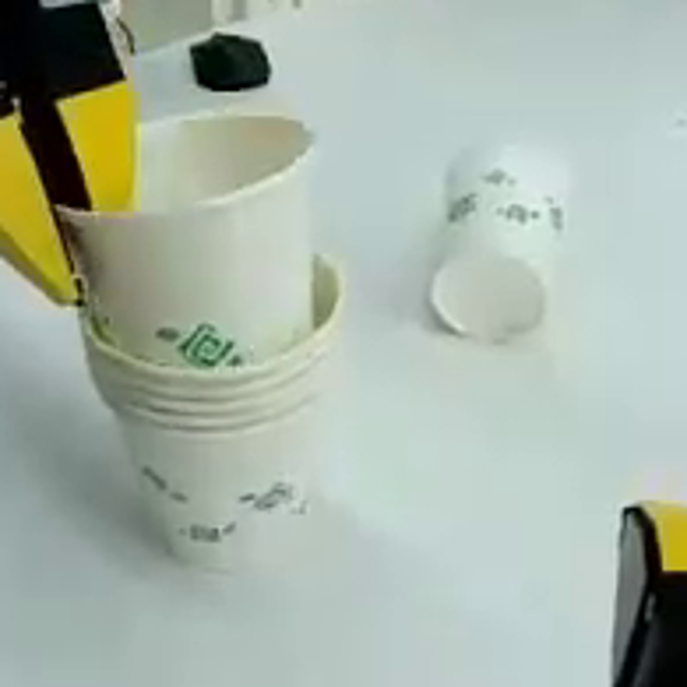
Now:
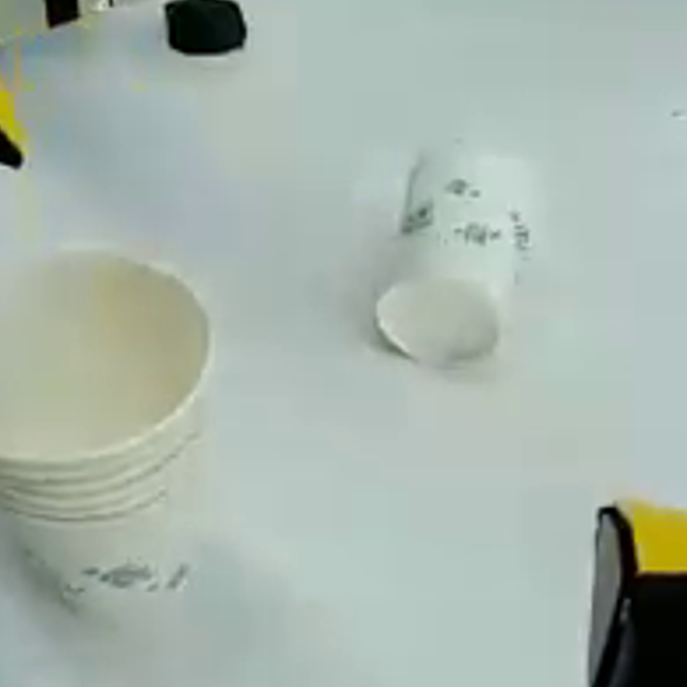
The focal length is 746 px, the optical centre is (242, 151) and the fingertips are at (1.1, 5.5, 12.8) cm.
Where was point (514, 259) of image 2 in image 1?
[553, 239]
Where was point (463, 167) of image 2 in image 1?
[499, 159]
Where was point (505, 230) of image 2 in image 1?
[543, 211]
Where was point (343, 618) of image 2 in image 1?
[429, 560]
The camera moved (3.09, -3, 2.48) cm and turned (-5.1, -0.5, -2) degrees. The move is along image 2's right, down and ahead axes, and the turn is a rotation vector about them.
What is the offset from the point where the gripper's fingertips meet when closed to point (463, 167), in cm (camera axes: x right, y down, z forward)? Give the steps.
Same point in image 1: (499, 159)
Lens distortion: small
With the camera's turn undone = (499, 159) rotated by (5.1, 0.5, 2) degrees = (508, 102)
Parallax in y = 102 − 167 = -65 px
Pixels from centre = 102 − 151 = -49 px
Depth = (focal length × move down − pixels from centre × move ahead) / parallax = (746 × (-3) − (-49) × 2.48) / (-65) = (-2238 − (-121.52)) / (-65) = -2116.48 / (-65) = 32.6 cm
Right of the camera ≈ 10.0 cm
Down from the camera ≈ 0.7 cm
Offset = (right, down, depth) − fingertips = (10.0, 0.7, 32.6) − (1.1, 5.5, 12.8) = (8.9, -4.8, 19.8) cm
Would closing now pinch that exact spot? no
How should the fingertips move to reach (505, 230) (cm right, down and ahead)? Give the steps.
Same point in image 1: (543, 211)
Lens distortion: noticeable, but triangulation still works here
With the camera's turn undone = (543, 211) rotated by (5.1, 0.5, 2) degrees = (548, 155)
Parallax in y = 155 − 230 = -75 px
Pixels from centre = 155 − 151 = 4 px
Depth = (focal length × move down − pixels from centre × move ahead) / parallax = (746 × (-3) − 4 × 2.48) / (-75) = (-2238 − 9.92) / (-75) = -2247.92 / (-75) = 30.0 cm
Right of the camera ≈ 11.1 cm
Down from the camera ≈ 3.4 cm
Offset = (right, down, depth) − fingertips = (11.1, 3.4, 30.0) − (1.1, 5.5, 12.8) = (10.0, -2.1, 17.2) cm
Would closing now pinch that exact spot? no
